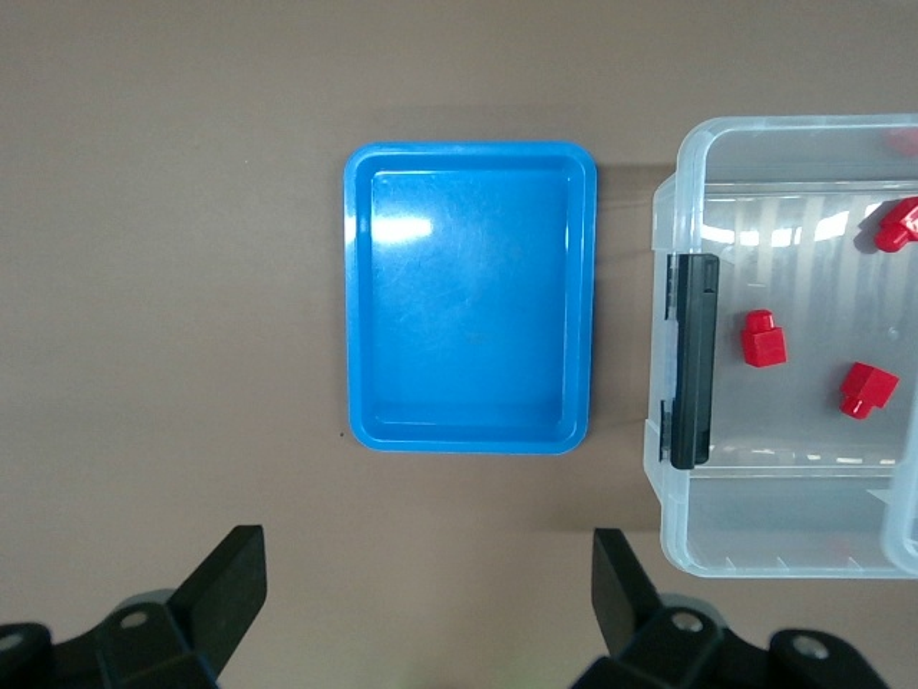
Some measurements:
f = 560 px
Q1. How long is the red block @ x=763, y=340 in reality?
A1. 5.8 centimeters

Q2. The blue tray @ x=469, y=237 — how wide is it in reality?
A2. 26.7 centimeters

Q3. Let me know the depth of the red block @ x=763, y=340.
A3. 58.0 centimeters

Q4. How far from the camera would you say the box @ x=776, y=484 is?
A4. 63.3 centimeters

